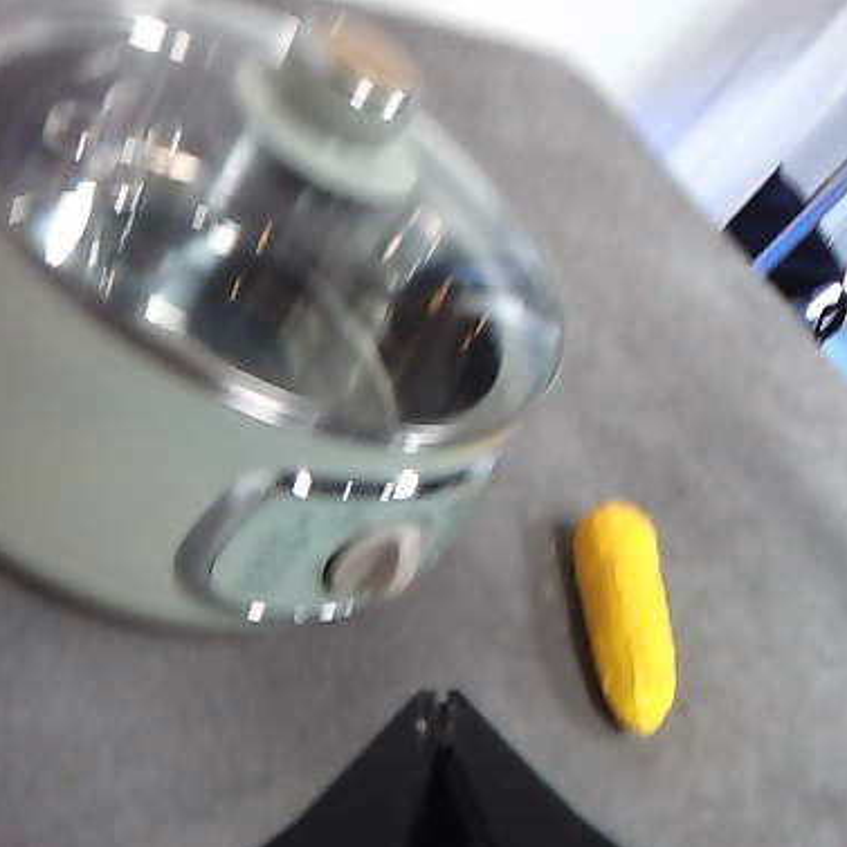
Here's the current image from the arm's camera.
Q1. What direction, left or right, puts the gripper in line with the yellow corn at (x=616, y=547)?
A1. Right.

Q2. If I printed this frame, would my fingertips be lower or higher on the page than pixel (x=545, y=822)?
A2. Higher.

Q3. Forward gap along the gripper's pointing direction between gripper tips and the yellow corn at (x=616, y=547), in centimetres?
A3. 38.1 cm.

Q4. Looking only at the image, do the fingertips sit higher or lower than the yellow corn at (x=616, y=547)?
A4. Lower.

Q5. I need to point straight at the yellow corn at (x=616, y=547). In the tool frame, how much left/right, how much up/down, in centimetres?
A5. 9.4 cm to the right; 12.9 cm down.

